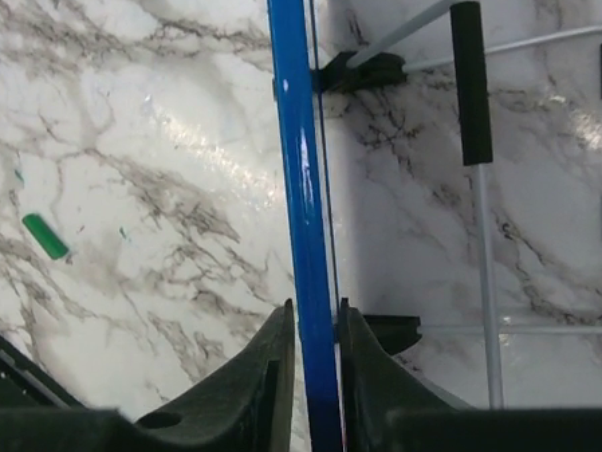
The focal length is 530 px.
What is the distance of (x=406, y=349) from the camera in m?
0.303

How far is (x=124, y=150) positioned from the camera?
14.84 inches

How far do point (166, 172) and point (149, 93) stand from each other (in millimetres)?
53

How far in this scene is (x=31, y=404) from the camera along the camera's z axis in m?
0.470

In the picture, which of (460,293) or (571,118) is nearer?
(571,118)

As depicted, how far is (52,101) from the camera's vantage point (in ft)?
1.300

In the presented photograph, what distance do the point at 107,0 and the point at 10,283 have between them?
244 millimetres

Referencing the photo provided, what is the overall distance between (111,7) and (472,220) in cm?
27.1

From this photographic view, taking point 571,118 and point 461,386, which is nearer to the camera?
point 571,118

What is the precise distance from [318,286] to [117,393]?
0.361 meters

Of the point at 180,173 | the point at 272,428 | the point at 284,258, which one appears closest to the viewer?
the point at 272,428

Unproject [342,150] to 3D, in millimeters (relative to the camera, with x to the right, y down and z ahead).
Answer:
(25, -44, 310)

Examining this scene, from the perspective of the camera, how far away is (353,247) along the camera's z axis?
0.318 meters

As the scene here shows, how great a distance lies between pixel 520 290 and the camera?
0.921ft

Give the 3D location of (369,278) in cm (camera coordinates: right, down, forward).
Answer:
(4.2, 3.2, 31.7)

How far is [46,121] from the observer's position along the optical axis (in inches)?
15.83

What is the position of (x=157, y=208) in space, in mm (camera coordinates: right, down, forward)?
(-99, -12, 374)

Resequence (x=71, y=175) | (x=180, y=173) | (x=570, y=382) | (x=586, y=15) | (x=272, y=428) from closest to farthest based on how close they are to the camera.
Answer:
1. (x=272, y=428)
2. (x=586, y=15)
3. (x=570, y=382)
4. (x=180, y=173)
5. (x=71, y=175)

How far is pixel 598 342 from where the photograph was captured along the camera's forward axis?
0.268 meters

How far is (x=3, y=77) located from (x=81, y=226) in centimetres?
12.6

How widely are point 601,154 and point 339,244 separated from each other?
15.1 cm

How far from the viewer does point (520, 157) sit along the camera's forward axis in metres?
0.270

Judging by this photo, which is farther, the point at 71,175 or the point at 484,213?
the point at 71,175
